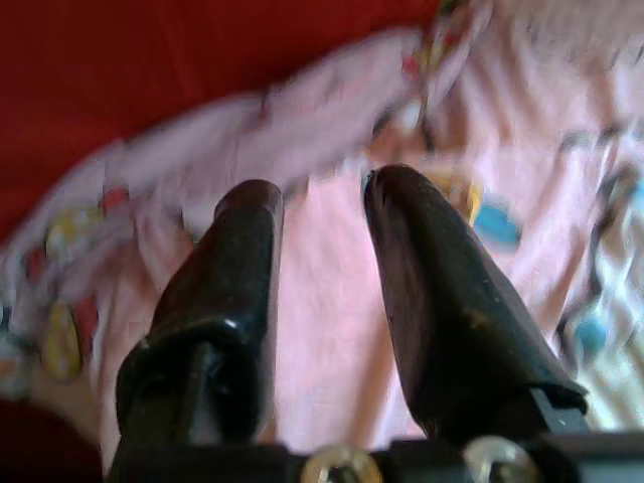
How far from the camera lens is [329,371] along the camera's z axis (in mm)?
277

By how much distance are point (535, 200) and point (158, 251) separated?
31.4 cm

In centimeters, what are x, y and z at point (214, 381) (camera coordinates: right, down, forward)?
(-1.8, 2.5, 7.1)

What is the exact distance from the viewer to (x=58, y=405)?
0.370m

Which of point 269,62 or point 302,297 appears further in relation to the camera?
point 269,62

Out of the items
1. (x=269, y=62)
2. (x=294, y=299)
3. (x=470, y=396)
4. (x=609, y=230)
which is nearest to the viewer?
(x=470, y=396)

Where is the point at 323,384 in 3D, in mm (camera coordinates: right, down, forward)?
(3, 100, 274)

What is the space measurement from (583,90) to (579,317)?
0.935 ft

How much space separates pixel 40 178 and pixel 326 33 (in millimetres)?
322

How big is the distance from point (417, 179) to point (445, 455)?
52mm

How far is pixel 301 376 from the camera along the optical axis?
27.0 cm

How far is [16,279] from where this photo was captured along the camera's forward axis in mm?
374

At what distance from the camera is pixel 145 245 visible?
0.326 metres

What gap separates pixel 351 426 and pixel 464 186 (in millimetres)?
206

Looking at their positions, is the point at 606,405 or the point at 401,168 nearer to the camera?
the point at 401,168

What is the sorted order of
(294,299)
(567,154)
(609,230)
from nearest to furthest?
(294,299) < (609,230) < (567,154)

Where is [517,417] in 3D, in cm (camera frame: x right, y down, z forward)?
(3.3, 2.9, 6.6)

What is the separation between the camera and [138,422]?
63 mm

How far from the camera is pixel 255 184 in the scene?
3.60 inches

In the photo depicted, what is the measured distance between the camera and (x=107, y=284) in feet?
1.128

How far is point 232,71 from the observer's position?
1.351ft

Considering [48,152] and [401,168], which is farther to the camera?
[48,152]

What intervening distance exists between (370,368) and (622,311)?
20.3 centimetres
